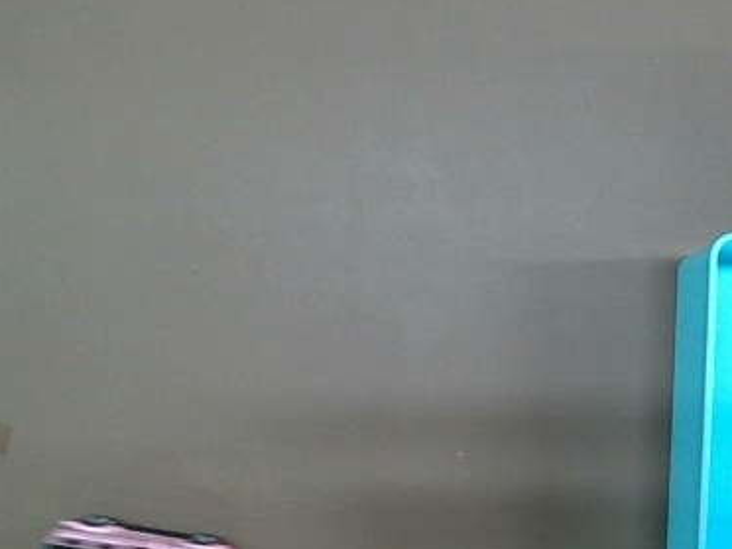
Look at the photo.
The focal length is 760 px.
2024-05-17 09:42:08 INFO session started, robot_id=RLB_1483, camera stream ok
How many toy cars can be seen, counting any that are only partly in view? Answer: One toy car can be seen, partly cut off by the edge of the photo.
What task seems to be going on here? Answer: It looks like a tabletop pick-and-place job, perhaps putting a toy car into a blue bin, though no action is plainly visible.
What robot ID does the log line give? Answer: The robot ID is RLB_1483.
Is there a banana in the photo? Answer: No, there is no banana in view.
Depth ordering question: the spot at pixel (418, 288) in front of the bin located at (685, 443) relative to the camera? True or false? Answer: False
